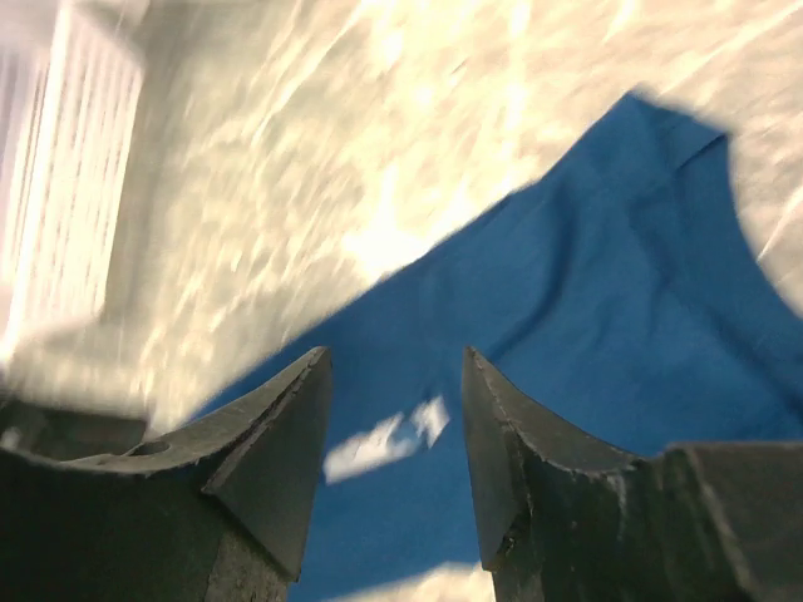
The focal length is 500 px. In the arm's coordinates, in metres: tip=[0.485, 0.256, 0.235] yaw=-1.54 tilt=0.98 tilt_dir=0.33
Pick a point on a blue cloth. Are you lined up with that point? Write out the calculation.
Blue cloth: at (609, 285)
Spot straight below the gripper: (531, 335)
Gap right in the image ≈ 0.051 m
Gap up in the image ≈ 0.034 m
Image right, in the arm's axes = (cos(yaw), sin(yaw)) = (cos(-1.54), sin(-1.54)) = (0.031, -1.000)
Image up, in the arm's axes = (-sin(yaw), cos(yaw)) = (1.000, 0.031)
Move = gap right · image right + gap up · image up = 0.051 · (0.031, -1.000) + 0.034 · (1.000, 0.031) = (0.036, -0.050) m
Goal = tip + move = (0.485, 0.256) + (0.036, -0.050) = (0.521, 0.206) m
Distance to move = √(0.036² + (-0.050)²) = 0.062 m
Lined up (within 0.02 m)? 0.062 ≥ 0.02, so no
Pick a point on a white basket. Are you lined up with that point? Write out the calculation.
White basket: at (70, 78)
Spot straight below the gripper: (531, 335)
Gap right in the image ≈ -0.369 m
Gap up in the image ≈ 0.219 m
Image right, in the arm's axes = (cos(yaw), sin(yaw)) = (cos(-1.54), sin(-1.54)) = (0.031, -1.000)
Image up, in the arm's axes = (-sin(yaw), cos(yaw)) = (1.000, 0.031)
Move = gap right · image right + gap up · image up = -0.369 · (0.031, -1.000) + 0.219 · (1.000, 0.031) = (0.208, 0.376) m
Goal = tip + move = (0.485, 0.256) + (0.208, 0.376) = (0.693, 0.632) m
Distance to move = √(0.208² + 0.376²) = 0.430 m
Lined up (within 0.02 m)? 0.430 ≥ 0.02, so no
